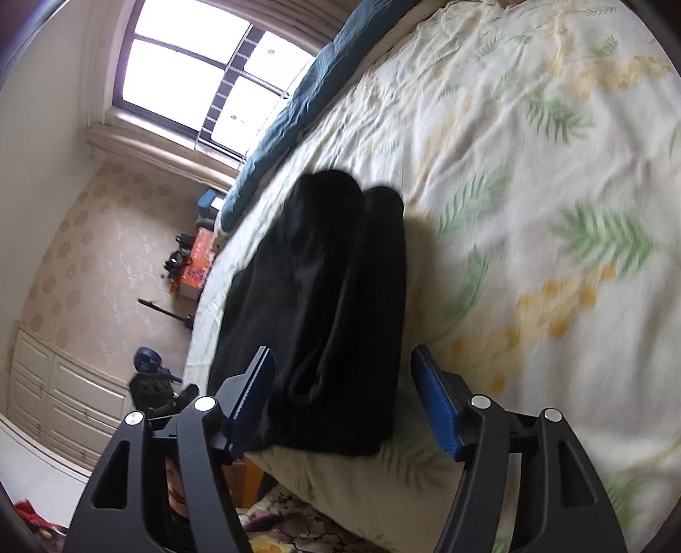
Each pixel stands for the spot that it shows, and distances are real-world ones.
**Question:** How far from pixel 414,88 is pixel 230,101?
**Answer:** 181.6 cm

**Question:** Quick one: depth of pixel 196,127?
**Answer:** 174.6 cm

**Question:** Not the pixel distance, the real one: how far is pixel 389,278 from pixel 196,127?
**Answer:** 240.4 cm

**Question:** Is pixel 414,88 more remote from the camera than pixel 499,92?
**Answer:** yes

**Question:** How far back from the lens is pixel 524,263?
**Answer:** 10.2 cm

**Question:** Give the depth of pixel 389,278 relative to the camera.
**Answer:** 13.5 cm

